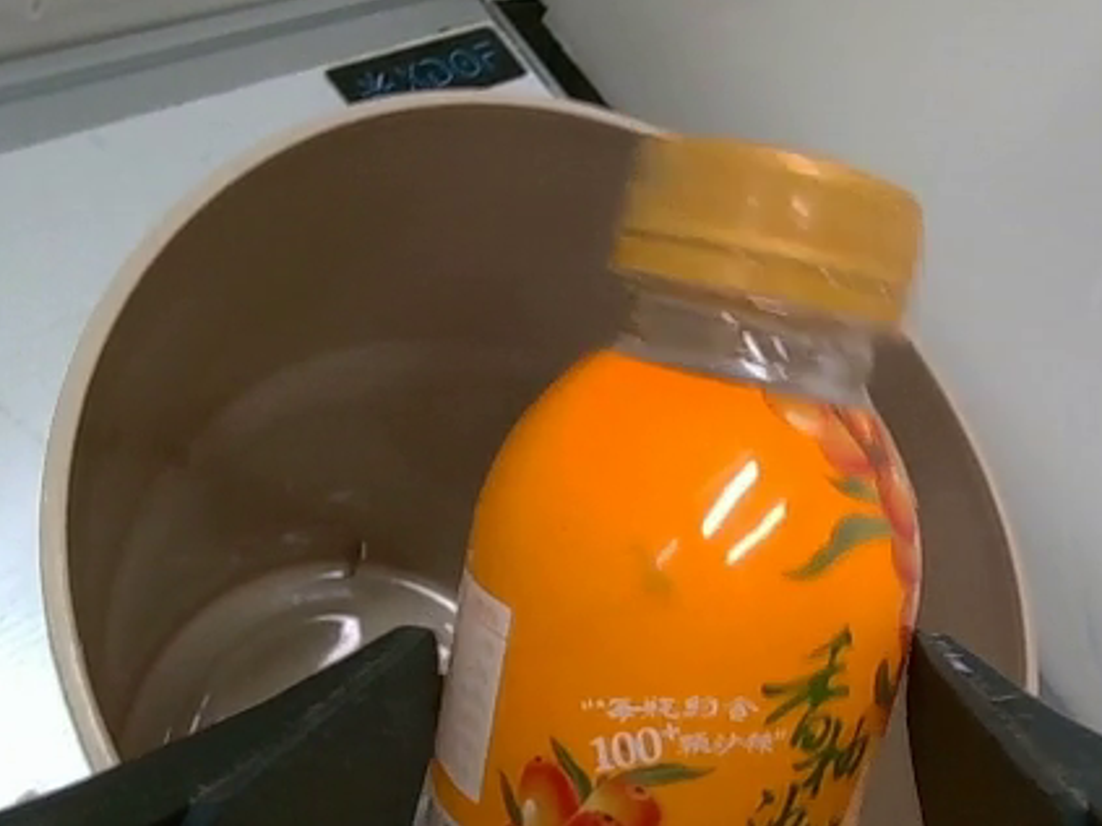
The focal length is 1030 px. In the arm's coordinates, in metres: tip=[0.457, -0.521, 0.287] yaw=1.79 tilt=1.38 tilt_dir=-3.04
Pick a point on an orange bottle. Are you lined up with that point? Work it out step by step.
Orange bottle: at (673, 712)
Going straight down, the gripper lands at: (667, 653)
Offset right in the picture ~ -0.012 m
Offset up in the picture ~ -0.017 m
Picture right, in the arm's axes = (cos(yaw), sin(yaw)) = (cos(1.79), sin(1.79)) = (-0.217, 0.976)
Picture up, in the arm's axes = (-sin(yaw), cos(yaw)) = (-0.976, -0.217)
Move = offset right * picture right + offset up * picture up = -0.012 * (-0.217, 0.976) + (-0.017) * (-0.976, -0.217) = (0.019, -0.008) m
Target = tip + move = (0.457, -0.521) + (0.019, -0.008) = (0.476, -0.529) m
Length of the move = sqrt(0.019**2 + (-0.008)**2) = 0.021 m
Lined up (within 0.02 m)? 0.021 >= 0.02, so no
